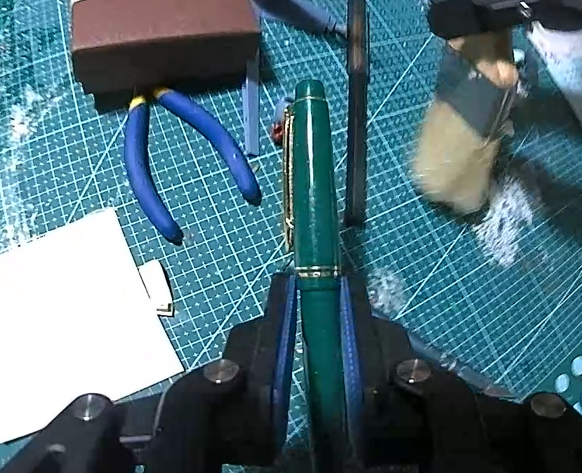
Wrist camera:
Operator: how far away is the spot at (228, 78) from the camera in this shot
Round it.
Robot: Maybe 21 centimeters.
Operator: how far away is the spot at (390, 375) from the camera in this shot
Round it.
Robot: Maybe 8 centimeters.
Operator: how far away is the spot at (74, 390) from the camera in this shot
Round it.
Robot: Maybe 16 centimeters.
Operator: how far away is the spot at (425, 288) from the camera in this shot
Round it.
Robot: Maybe 21 centimeters.
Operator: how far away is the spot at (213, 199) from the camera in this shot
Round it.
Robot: Maybe 20 centimeters.
